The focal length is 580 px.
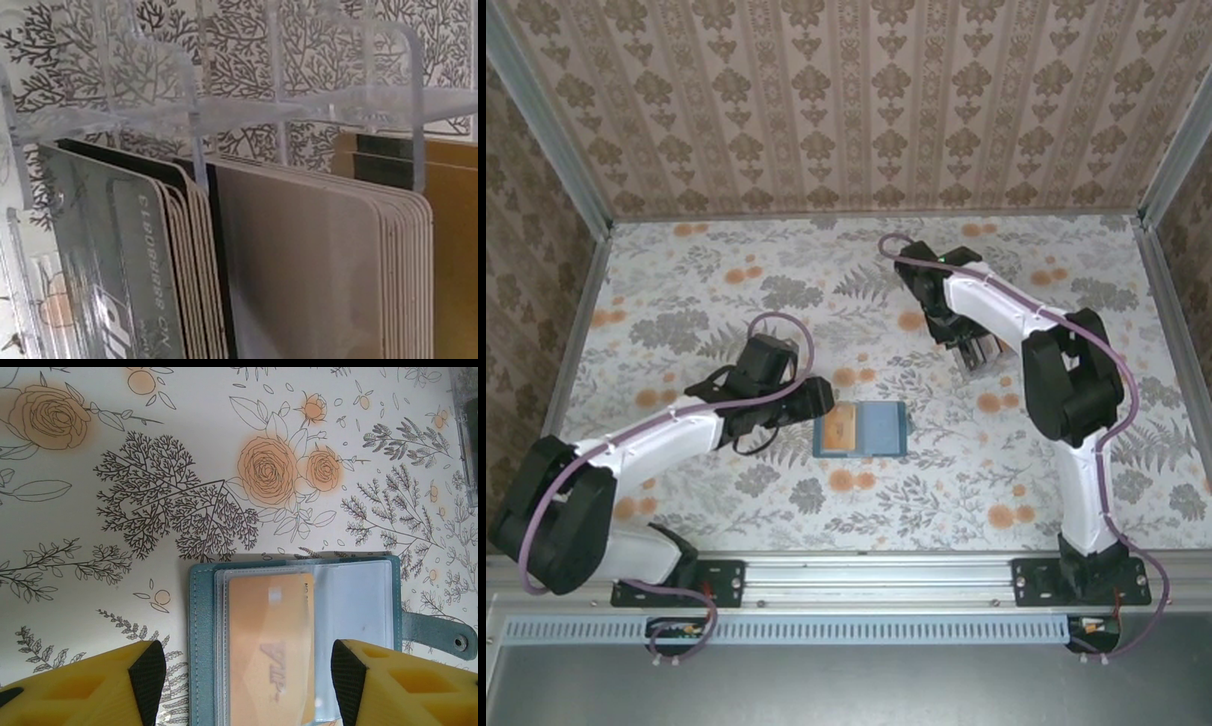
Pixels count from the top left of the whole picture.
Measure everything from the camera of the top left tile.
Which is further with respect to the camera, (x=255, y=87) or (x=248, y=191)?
(x=255, y=87)

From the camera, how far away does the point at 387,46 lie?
0.556 ft

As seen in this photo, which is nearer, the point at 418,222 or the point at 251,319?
the point at 418,222

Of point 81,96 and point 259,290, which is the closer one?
point 259,290

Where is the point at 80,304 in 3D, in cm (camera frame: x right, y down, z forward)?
(-3.7, 2.9, 13.4)

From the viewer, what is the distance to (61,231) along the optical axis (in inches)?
5.24

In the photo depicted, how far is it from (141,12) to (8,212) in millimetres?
56

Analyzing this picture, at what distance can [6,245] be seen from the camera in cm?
13.1

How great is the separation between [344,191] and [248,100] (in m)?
0.075

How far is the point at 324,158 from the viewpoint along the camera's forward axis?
16.3 cm

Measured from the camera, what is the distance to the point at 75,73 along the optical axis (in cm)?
13.0

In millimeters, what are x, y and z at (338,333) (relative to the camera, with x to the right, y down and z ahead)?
(15, 23, 87)

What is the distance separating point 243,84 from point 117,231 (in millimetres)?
62

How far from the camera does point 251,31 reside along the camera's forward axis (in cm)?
14.9

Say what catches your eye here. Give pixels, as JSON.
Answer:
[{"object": "clear acrylic rack", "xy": [233, 25]}]

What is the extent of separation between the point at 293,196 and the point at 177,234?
0.019 metres

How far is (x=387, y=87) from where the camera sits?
0.560 feet

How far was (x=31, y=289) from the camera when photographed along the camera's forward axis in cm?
13.5
